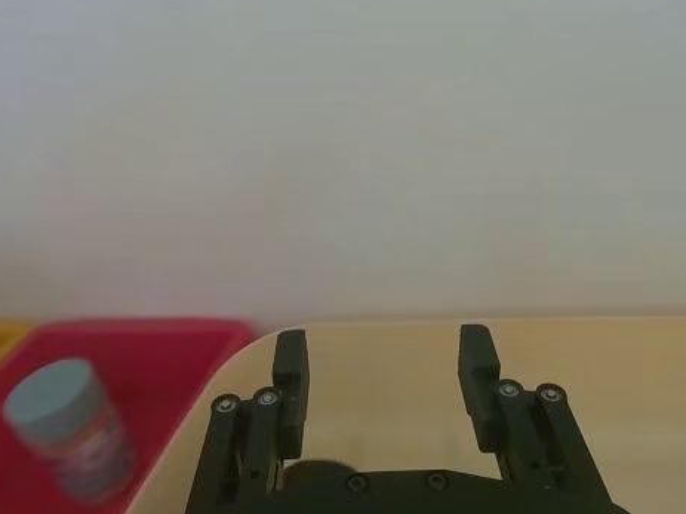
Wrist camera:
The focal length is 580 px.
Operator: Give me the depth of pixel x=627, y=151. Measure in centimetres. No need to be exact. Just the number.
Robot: 27
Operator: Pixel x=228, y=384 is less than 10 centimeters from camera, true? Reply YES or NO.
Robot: NO
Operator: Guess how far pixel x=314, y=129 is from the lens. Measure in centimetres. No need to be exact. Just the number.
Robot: 30
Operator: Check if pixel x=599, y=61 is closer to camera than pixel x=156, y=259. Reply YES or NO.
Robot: YES
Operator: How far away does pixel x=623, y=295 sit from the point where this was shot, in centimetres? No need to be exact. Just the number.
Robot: 31
